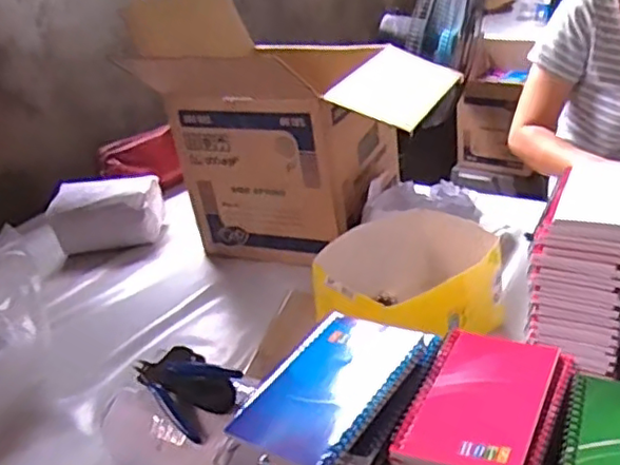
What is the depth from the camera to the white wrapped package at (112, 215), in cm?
123.1
